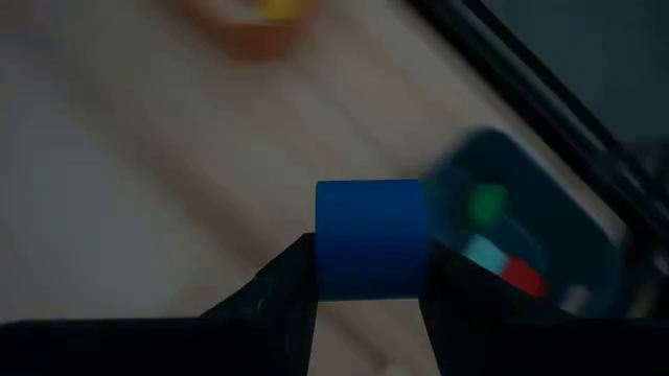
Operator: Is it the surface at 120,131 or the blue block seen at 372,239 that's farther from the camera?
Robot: The surface at 120,131, it's more distant.
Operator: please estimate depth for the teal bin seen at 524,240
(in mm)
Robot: It's 297 mm away.
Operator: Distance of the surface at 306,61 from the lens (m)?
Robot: 0.287 m.
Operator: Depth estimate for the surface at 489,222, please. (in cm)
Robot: About 26.8 cm from the camera.
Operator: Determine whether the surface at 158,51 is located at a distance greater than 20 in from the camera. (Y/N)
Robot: N
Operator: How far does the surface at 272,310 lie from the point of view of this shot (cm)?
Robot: Looks like 6.1 cm.
